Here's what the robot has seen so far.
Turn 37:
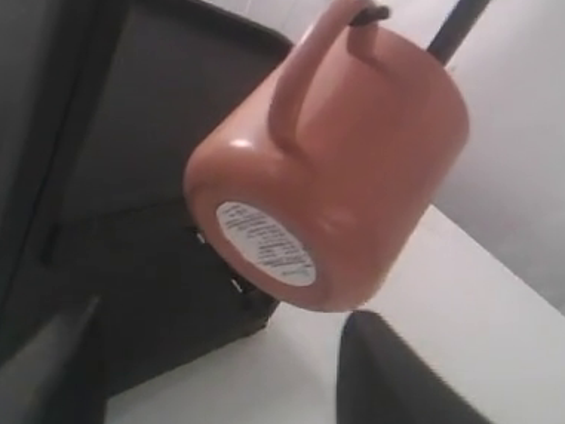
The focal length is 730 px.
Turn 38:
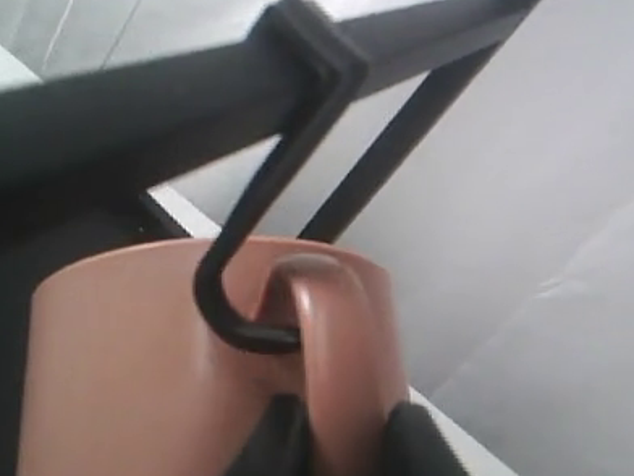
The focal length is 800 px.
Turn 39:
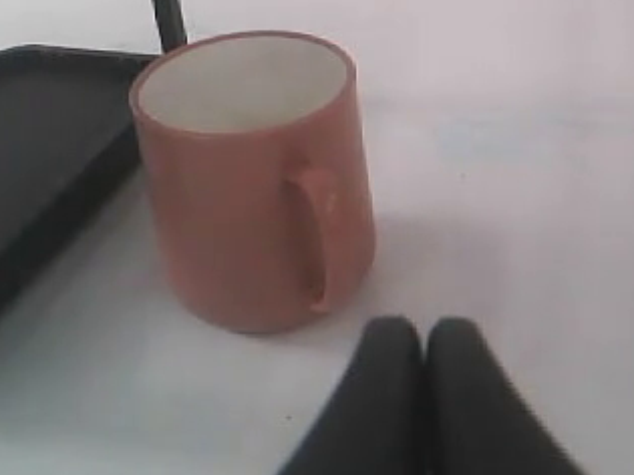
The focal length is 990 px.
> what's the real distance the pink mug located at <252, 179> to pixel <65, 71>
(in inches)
9.7 inches
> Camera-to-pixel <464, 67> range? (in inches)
22.3 inches
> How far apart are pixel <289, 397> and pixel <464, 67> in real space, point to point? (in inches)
10.8 inches
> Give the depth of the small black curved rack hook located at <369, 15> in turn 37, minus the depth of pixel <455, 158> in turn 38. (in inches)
-14.0 inches
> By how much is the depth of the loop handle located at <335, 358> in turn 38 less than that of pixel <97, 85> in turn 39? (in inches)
16.4 inches
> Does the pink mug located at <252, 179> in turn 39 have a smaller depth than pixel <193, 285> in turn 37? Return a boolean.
true
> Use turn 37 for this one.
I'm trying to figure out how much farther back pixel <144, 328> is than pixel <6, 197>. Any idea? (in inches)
8.8 inches
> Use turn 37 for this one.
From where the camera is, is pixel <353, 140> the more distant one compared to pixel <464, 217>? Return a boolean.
false
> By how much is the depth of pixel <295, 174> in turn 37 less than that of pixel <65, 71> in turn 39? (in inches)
11.4 inches
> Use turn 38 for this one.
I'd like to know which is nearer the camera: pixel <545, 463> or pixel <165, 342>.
pixel <165, 342>
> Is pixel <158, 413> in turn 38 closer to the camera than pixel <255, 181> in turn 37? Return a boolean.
true
